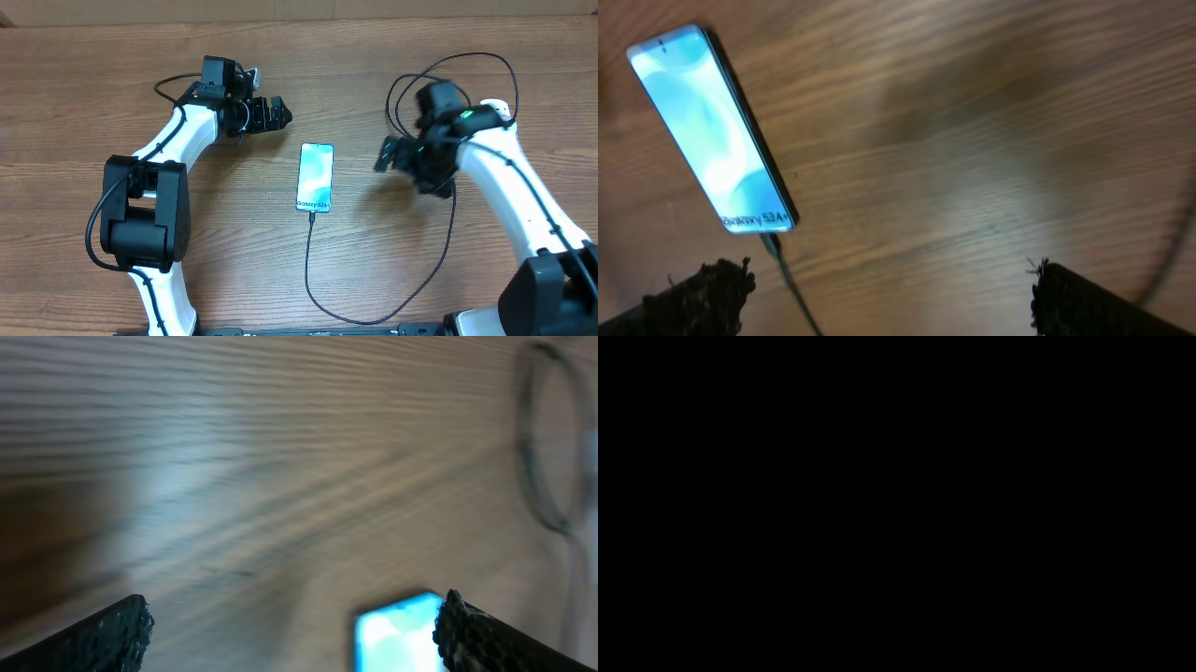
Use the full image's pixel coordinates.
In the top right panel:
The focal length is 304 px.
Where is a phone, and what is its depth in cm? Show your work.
Position in the image: (713, 130)
Endpoints: (664, 32), (766, 236)
Span in the image = sqrt((766 - 664)^2 + (236 - 32)^2) = 228 px
Real span ≈ 17.3 cm
Depth = focal length * real span / span in the image = 304 * 17.3 / 228 = 23.1 cm
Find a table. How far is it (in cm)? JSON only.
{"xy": [973, 110], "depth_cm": 18.6}
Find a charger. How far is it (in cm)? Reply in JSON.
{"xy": [789, 278], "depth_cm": 30.6}
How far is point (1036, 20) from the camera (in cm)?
15.7
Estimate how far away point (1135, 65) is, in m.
0.15
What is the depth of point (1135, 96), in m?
0.16
